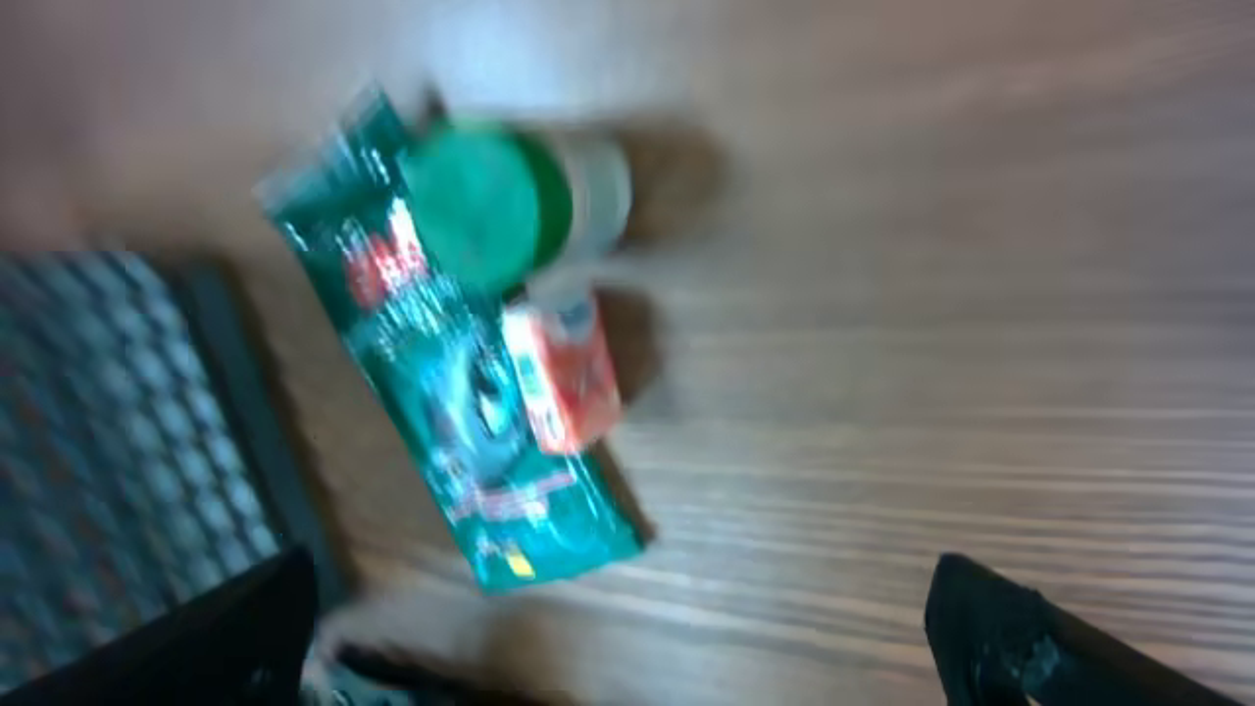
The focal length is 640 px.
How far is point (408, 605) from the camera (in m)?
0.49
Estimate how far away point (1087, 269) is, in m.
0.23
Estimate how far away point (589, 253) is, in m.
0.28
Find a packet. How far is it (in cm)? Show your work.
Position in the image: (538, 526)
Endpoints: (323, 149), (568, 576)
Span in pixels = √((568 − 323)² + (576 − 149)²) = 492 px
Actual span ≈ 28.9 cm
Distance from the camera = focal length × actual span ÷ span in pixels = 640 × 28.9 ÷ 492 = 37.6 cm
